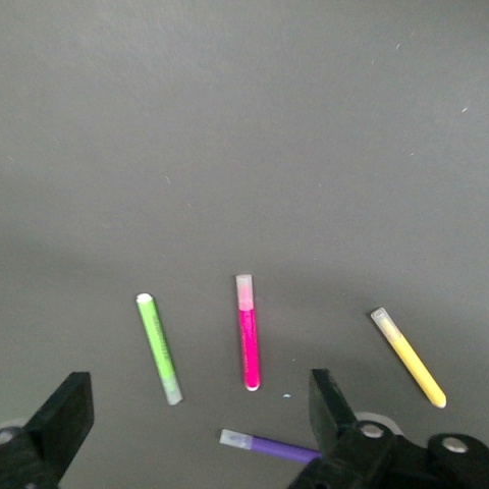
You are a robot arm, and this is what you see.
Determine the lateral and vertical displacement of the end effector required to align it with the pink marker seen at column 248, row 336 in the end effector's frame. Right 3.2 centimetres / down 5.2 centimetres.
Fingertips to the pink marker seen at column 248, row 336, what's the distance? 25.5 centimetres.
